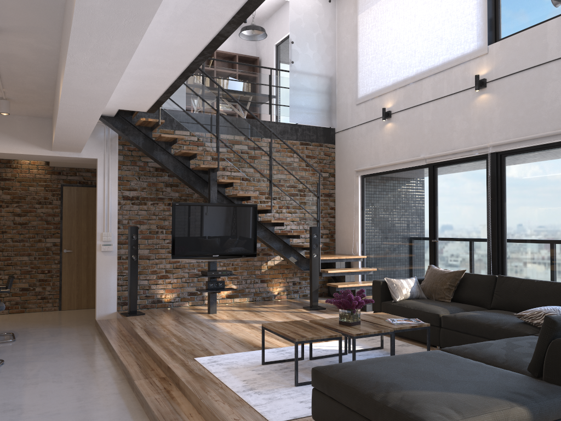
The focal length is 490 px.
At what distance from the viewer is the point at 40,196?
8.07 m

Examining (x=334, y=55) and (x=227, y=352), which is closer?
(x=227, y=352)

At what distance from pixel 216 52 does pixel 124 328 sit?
7096 mm

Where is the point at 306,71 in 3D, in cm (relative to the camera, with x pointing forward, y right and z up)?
(828, 44, 250)

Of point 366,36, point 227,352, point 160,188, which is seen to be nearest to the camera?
point 227,352

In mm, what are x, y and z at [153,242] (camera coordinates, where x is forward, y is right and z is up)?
(7137, -1871, -353)

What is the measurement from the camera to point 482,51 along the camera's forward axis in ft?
18.8

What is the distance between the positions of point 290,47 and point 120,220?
3985mm

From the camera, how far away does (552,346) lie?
2.60m

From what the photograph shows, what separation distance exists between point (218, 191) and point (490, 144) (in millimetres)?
3671

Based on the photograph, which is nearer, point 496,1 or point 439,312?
point 439,312

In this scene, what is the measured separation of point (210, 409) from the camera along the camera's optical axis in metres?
3.13

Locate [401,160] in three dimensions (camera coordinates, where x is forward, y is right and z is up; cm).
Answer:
(694, 173, 82)

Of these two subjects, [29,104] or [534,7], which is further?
[29,104]

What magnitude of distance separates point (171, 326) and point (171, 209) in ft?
6.81

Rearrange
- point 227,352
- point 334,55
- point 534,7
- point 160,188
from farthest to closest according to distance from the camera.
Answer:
point 334,55 → point 160,188 → point 534,7 → point 227,352

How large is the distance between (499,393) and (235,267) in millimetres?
5641

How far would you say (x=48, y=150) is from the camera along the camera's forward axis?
21.5 feet

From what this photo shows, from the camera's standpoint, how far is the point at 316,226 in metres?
7.26

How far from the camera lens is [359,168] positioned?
792cm

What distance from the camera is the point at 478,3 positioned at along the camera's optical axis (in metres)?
5.78

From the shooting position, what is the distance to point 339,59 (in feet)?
27.9

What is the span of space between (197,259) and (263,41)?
22.5ft
